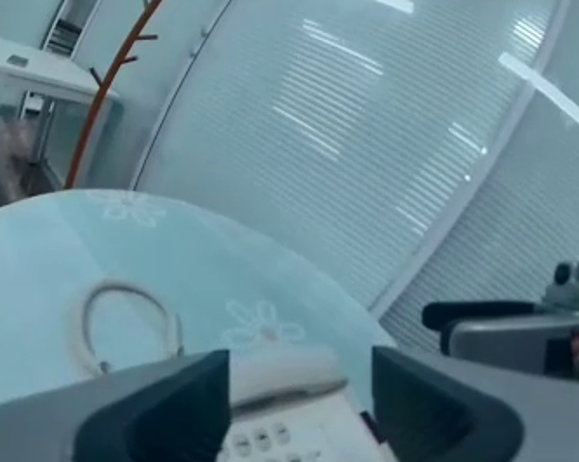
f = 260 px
Looking at this photo, what's the depth of point x=79, y=96? Report lengths in millimeters. Leave out the unit. Answer: 988
i need the depth for point x=94, y=322
Report lengths in millimeters. Leave out the unit. Answer: 300
Point x=430, y=285 is how far from the camera? Report lengths in millimeters. Leave out the unit. Answer: 812
How far away from the viewer does point x=235, y=51 sit? Report lengths in millimeters. Leave out the unit. Answer: 914
Which object, point x=468, y=112 or point x=138, y=49, has more distance to the camera? Answer: point x=138, y=49
What's the range from the camera to point x=214, y=125? Report lengths in millimeters. Leave out the unit. Answer: 980
